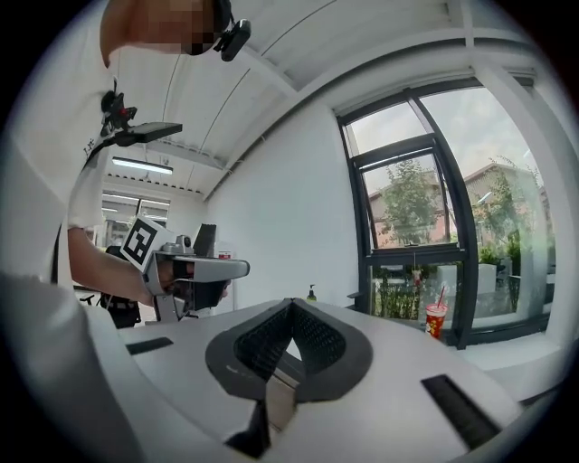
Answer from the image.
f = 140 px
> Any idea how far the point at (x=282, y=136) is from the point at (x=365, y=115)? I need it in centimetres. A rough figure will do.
95
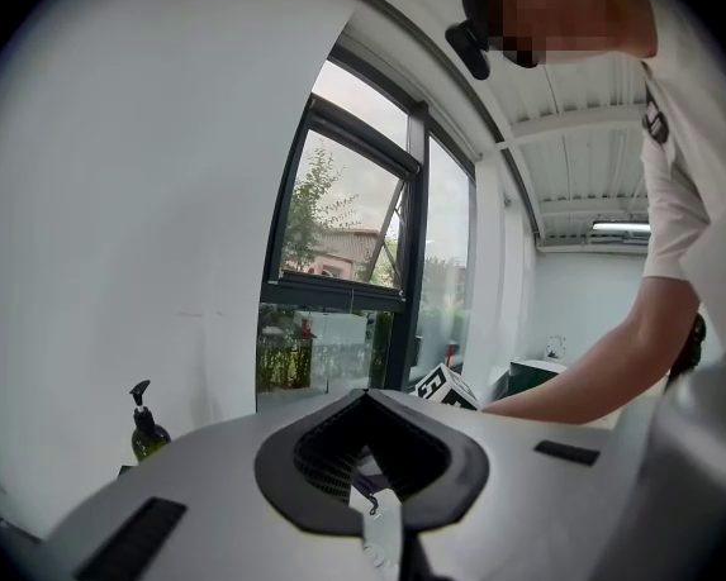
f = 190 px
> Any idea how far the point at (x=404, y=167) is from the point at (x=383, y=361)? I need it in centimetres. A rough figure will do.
115
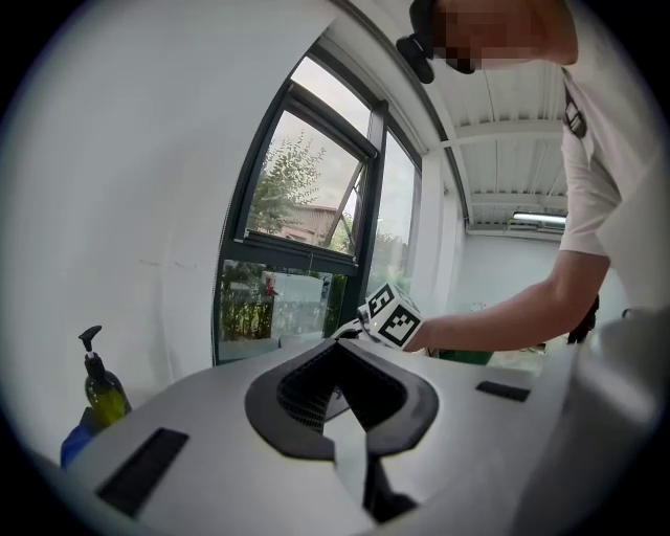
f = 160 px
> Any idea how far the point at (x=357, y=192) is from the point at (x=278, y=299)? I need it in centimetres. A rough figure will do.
85
